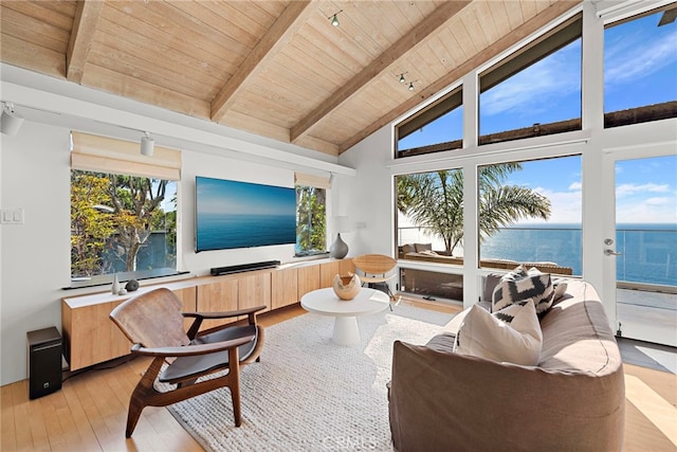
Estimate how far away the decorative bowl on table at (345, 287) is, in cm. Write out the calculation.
Edge pixels: (332, 286), (361, 286)
True size ≈ 29.6 cm
Apparent size = 361 − 332 = 29 px
Focal length ≈ 290 px
Depth = focal length × true size ÷ apparent size = 290 × 29.6 ÷ 29 = 296.0 cm
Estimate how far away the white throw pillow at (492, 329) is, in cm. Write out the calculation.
Edge pixels: (456, 335), (543, 335)
True size ≈ 38.0 cm
Apparent size = 543 − 456 = 87 px
Depth = focal length × true size ÷ apparent size = 290 × 38.0 ÷ 87 = 126.7 cm
